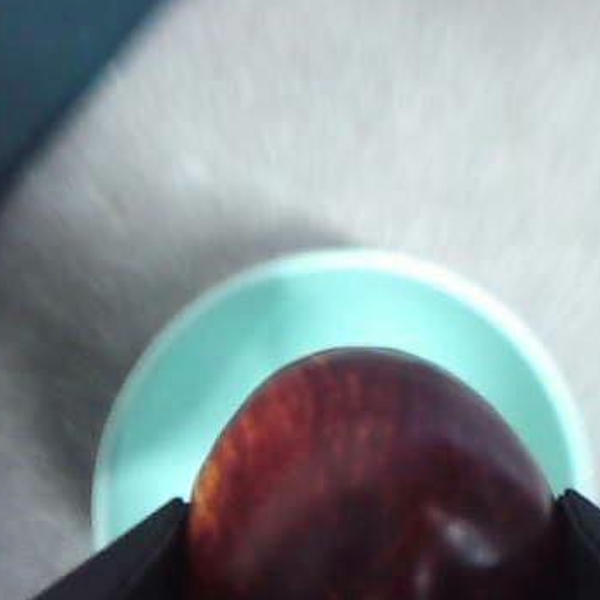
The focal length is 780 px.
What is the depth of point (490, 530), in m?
0.102
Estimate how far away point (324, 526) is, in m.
0.100
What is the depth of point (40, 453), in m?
0.227
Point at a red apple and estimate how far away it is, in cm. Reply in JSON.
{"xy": [377, 581], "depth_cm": 9.7}
